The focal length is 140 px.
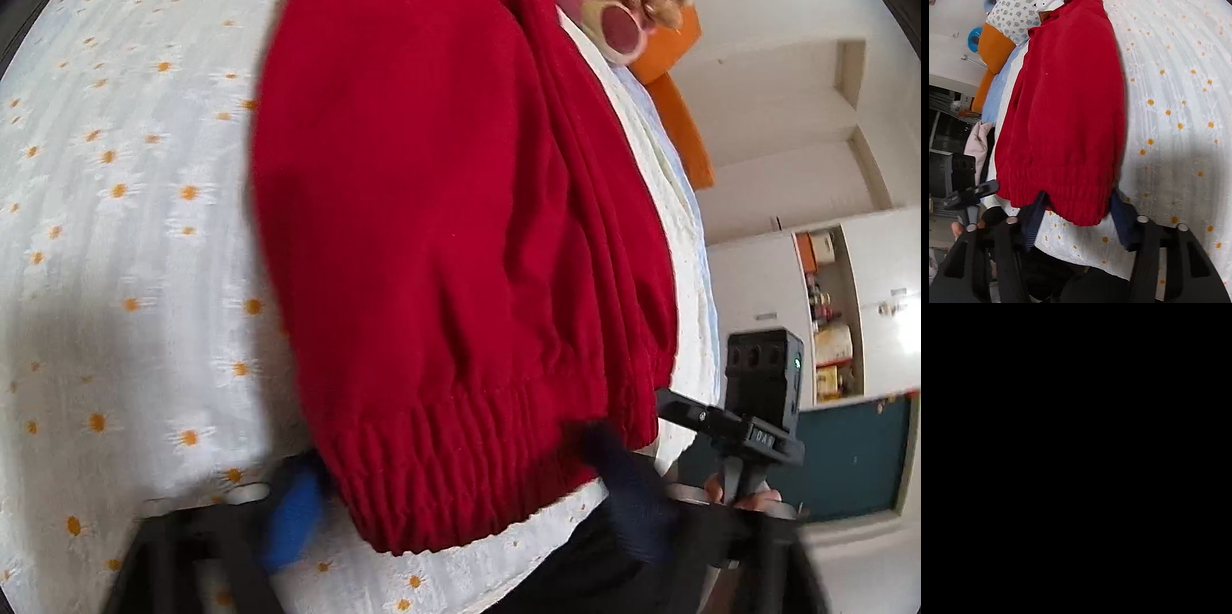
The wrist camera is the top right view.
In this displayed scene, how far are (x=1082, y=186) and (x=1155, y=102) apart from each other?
97 millimetres

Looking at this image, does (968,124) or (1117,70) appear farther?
(968,124)

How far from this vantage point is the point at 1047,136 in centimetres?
13.9

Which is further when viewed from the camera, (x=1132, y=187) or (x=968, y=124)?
(x=968, y=124)

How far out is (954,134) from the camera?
202.5 cm

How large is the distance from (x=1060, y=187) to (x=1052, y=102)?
8.5 centimetres

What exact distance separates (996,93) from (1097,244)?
3.414ft

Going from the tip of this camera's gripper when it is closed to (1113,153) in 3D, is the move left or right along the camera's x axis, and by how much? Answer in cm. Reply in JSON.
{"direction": "right", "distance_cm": 2.9}

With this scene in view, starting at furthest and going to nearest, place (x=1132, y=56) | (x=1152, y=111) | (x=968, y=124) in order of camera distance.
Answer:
(x=968, y=124)
(x=1132, y=56)
(x=1152, y=111)

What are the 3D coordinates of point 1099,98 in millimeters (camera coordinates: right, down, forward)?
(18, -48, 123)

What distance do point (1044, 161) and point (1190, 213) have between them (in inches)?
5.41

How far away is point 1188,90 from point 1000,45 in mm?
1263

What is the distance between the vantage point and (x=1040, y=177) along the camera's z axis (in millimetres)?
142

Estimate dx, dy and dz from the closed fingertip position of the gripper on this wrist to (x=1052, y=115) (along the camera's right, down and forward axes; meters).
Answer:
(-0.026, -0.076, 0.011)

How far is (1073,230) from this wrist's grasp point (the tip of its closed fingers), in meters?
0.050

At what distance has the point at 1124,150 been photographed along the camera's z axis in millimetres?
125

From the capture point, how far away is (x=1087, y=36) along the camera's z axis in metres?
0.143

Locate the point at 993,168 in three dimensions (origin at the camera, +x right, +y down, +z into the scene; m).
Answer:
(-0.358, 0.067, 0.509)

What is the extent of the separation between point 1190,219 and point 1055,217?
0.148 m

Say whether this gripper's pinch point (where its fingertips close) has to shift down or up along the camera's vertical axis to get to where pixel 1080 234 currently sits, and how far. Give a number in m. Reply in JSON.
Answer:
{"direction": "down", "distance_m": 0.048}

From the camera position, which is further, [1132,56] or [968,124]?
[968,124]

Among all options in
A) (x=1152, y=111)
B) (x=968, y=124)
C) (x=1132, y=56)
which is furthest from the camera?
(x=968, y=124)

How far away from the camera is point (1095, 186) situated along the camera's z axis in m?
0.111

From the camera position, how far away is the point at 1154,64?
4.44 inches

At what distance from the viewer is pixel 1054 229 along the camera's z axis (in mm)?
160

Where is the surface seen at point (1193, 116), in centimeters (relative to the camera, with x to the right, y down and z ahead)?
(9.0, -2.8, 8.5)

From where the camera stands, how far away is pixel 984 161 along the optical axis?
51.7cm
